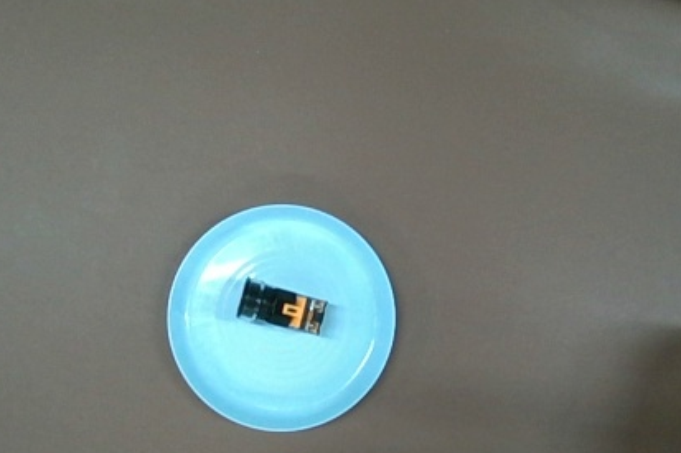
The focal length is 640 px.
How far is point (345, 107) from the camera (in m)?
0.547
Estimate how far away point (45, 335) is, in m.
0.528
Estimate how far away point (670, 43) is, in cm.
56.7
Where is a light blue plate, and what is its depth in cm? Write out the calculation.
Pixel: (271, 378)
Edges: (169, 317), (394, 317)
Size in the image = 394 - 169 = 225 px
Actual size ≈ 18.6 cm
Depth = focal length * actual size / size in the image = 640 * 18.6 / 225 = 52.9 cm
